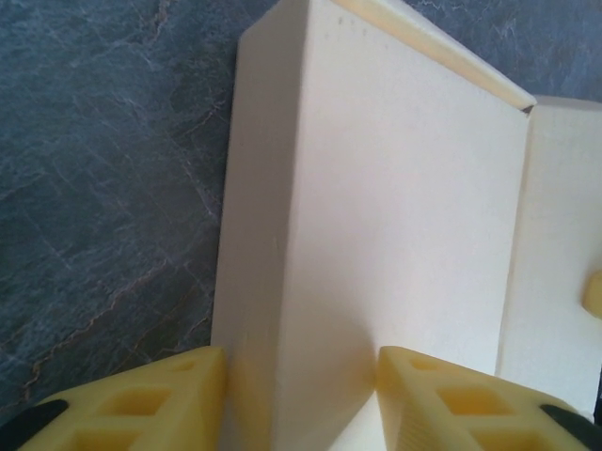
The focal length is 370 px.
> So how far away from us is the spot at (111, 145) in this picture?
About 8.8 cm.
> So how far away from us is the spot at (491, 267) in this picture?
About 12.8 cm.
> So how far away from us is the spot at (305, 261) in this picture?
About 7.8 cm.
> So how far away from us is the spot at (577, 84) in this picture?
About 33.7 cm.
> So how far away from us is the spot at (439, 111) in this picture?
About 10.1 cm.
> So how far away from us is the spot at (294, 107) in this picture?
About 7.7 cm.
